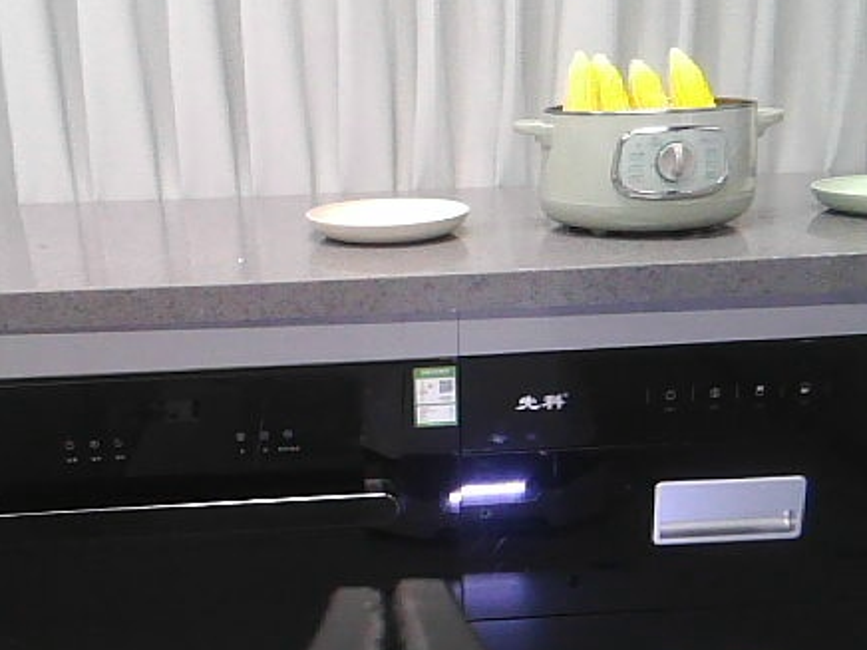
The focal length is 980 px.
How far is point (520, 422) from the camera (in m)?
1.05
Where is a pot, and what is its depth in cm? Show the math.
Location: (675, 167)
Opposite edges: (648, 112), (652, 230)
Span in the image = sqrt((652 - 648)**2 + (230 - 112)**2) = 118 px
Actual span ~ 12.3 cm
Distance = focal length * actual span / span in the image = 980 * 12.3 / 118 = 102.2 cm
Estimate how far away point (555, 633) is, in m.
1.14
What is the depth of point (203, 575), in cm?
108.0
